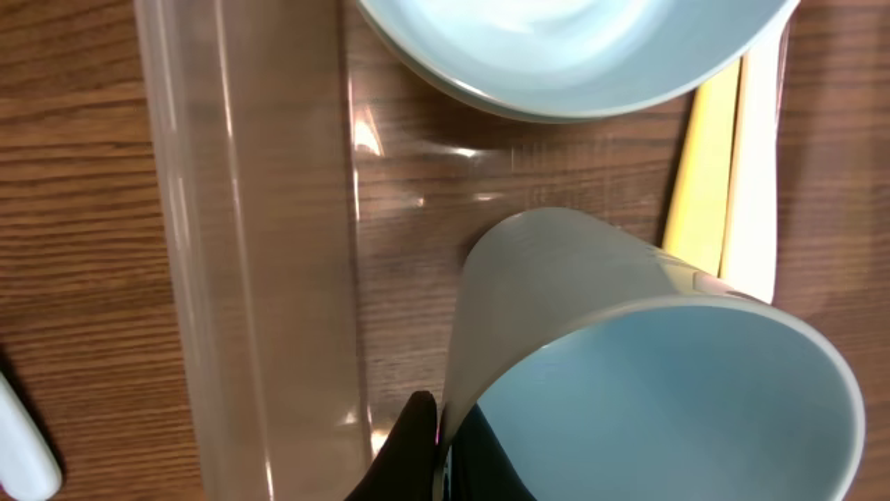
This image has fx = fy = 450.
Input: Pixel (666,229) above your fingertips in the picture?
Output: Yes
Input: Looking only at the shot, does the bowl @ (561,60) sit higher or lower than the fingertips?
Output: Higher
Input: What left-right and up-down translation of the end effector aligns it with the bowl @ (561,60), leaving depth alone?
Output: Right: 3.8 cm / up: 6.4 cm
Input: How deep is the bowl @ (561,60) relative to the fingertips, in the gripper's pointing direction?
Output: Roughly 8.8 cm
